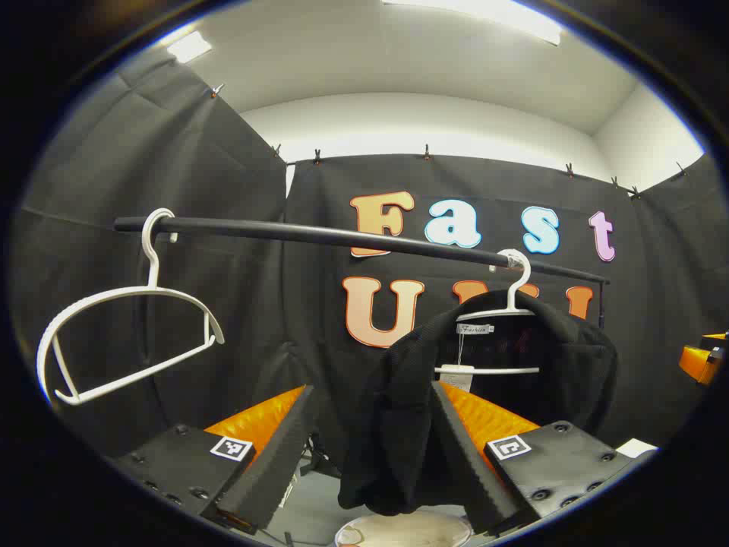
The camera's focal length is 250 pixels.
[request] How far from the camera would you say the surface at (x=371, y=184) is?
[a] 194.3 centimeters [b] 329.9 centimeters [c] 114.4 centimeters
[reply] c
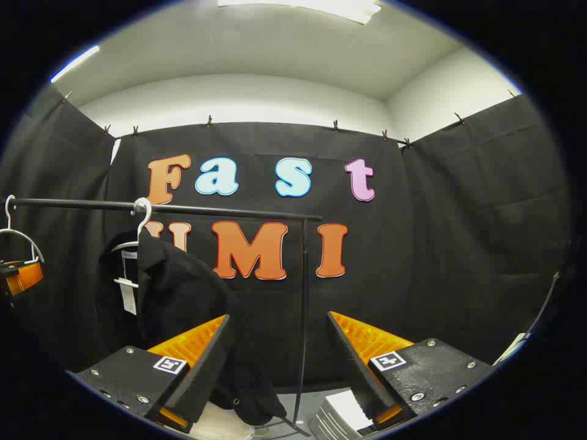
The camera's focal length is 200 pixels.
[request] How far from the camera would you say the thin black pole at pixel (x=304, y=318) is?
[a] 13.4 centimeters [b] 25.9 centimeters [c] 50.1 centimeters [d] 6.9 centimeters
[reply] c
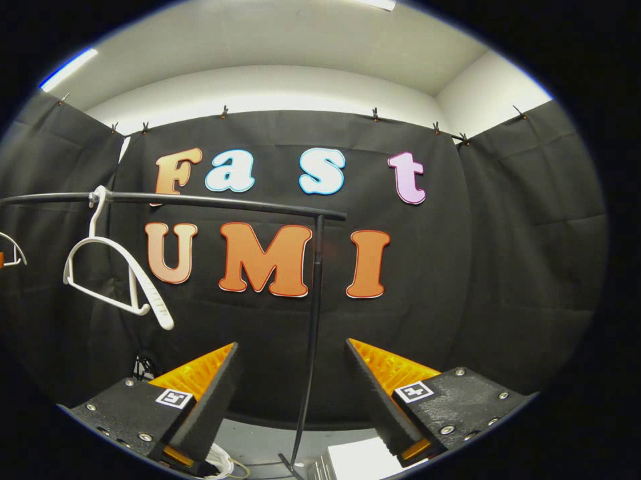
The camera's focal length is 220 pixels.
[request] How far from the camera would you say the surface at (x=145, y=257) is?
[a] 21.9 centimeters [b] 41.3 centimeters [c] 11.6 centimeters [d] 77.8 centimeters
[reply] d
